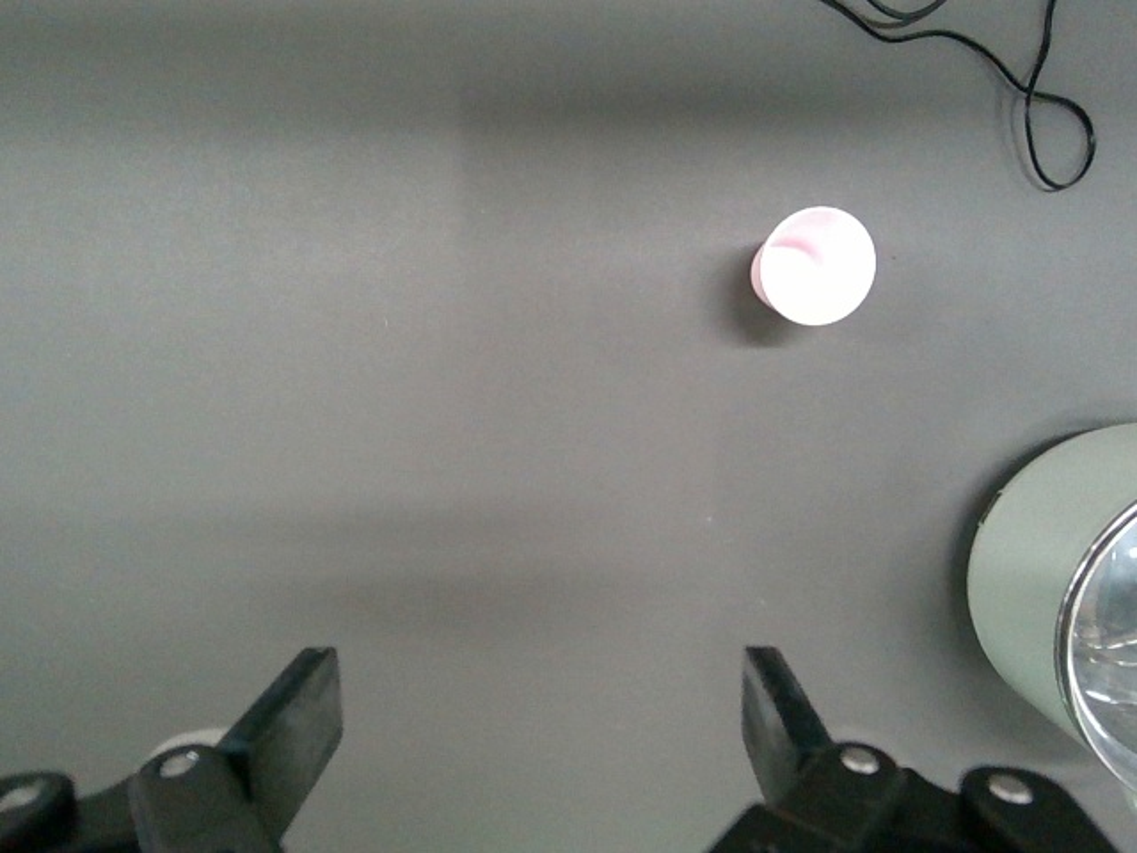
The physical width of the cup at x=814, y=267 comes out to 8cm.
